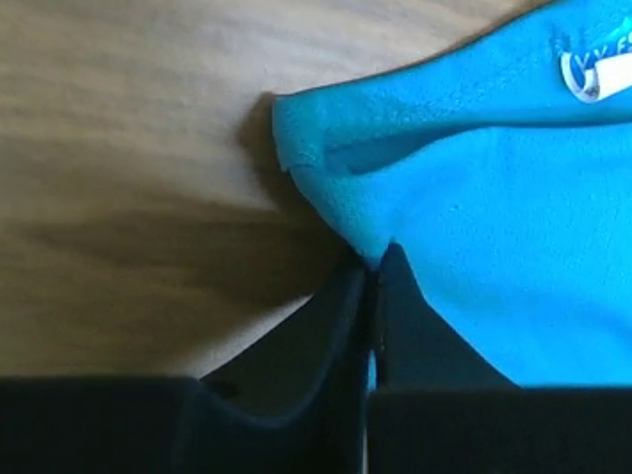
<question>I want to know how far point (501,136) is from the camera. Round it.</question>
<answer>approx. 15 centimeters</answer>
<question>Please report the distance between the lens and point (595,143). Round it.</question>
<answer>approx. 16 centimeters</answer>
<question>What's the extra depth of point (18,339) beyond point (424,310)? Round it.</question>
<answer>approx. 3 centimeters</answer>
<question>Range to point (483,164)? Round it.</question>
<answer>approx. 15 centimeters</answer>
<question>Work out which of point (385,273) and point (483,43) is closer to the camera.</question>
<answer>point (385,273)</answer>
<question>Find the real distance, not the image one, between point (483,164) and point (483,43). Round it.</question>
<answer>approx. 3 centimeters</answer>
